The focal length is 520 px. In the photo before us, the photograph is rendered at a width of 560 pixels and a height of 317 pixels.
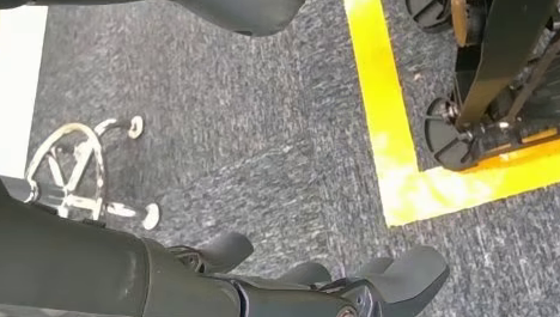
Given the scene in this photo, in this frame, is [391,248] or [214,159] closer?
[391,248]

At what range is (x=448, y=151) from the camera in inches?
24.27

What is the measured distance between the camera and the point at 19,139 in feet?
4.789

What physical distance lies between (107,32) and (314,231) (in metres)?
0.866

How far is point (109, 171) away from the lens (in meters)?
1.173

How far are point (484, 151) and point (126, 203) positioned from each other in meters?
0.763

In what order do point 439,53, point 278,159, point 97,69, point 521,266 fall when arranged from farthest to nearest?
point 97,69 → point 278,159 → point 439,53 → point 521,266

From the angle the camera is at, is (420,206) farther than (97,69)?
No

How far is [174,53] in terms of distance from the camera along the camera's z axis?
108.8cm

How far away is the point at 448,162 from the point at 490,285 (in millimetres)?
149

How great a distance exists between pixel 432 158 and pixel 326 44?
0.269m

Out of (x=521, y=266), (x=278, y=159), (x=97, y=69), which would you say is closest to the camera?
(x=521, y=266)

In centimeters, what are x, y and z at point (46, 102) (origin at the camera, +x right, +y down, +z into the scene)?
(-65.4, -15.9, 146.8)

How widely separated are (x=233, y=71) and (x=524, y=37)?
642 mm

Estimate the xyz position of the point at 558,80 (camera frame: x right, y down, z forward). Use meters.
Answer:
(0.305, -0.085, 0.543)

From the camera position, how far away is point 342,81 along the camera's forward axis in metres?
0.773

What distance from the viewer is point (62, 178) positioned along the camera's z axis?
1.226 m

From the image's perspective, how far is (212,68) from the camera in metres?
0.989

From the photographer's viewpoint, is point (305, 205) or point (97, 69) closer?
point (305, 205)

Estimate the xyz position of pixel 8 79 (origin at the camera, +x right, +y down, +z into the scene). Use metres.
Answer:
(-0.771, -0.227, 1.492)

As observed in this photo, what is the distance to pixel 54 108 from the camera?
143.0 cm

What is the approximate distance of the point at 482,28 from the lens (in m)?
0.370

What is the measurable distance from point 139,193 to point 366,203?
21.40 inches
